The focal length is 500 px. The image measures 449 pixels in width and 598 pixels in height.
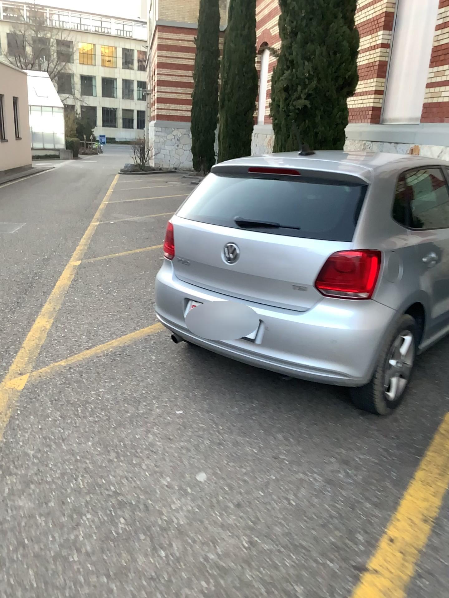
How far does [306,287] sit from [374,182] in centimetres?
63

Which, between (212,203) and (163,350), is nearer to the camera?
(212,203)

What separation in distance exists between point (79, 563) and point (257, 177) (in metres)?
2.09

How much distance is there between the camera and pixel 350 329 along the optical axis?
2.39 meters

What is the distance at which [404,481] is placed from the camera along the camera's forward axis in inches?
90.6

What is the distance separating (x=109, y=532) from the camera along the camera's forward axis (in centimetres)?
194

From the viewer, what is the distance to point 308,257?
2.48m

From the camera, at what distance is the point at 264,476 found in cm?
231

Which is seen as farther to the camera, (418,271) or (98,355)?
(98,355)

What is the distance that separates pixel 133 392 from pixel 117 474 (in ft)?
2.62

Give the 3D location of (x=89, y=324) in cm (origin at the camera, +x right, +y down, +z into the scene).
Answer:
(-109, 26, 404)

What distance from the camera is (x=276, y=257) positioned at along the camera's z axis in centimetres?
255

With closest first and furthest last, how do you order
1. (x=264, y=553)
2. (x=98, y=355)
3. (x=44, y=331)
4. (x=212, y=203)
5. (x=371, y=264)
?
1. (x=264, y=553)
2. (x=371, y=264)
3. (x=212, y=203)
4. (x=98, y=355)
5. (x=44, y=331)

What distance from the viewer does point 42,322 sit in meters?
3.93

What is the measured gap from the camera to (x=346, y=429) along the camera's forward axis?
2.74 meters

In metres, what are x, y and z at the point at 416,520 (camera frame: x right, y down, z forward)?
(0.80, 0.95, 2.06)

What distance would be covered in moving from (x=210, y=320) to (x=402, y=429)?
123 centimetres

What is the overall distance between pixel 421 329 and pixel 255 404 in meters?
1.11

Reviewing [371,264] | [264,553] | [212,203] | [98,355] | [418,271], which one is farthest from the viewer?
[98,355]

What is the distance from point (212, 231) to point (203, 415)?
3.44 feet

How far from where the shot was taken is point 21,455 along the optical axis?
95.7 inches

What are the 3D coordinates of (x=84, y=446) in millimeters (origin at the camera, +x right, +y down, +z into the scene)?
(-706, 779, 2516)
